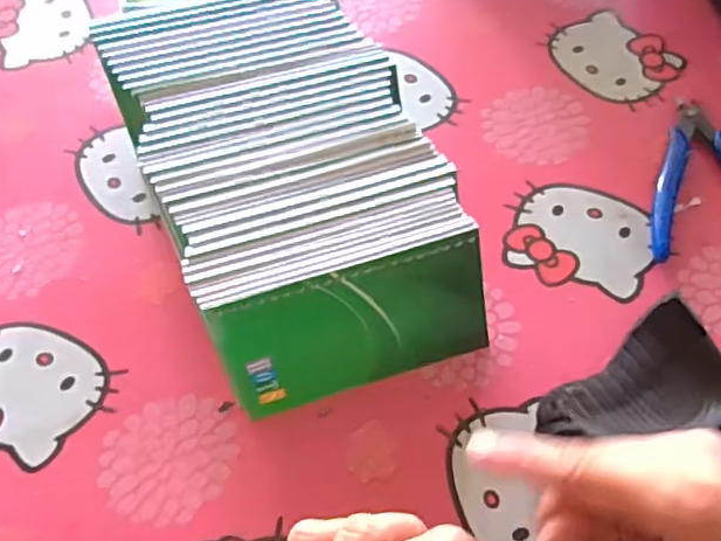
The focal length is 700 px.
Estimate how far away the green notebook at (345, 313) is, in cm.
34.2
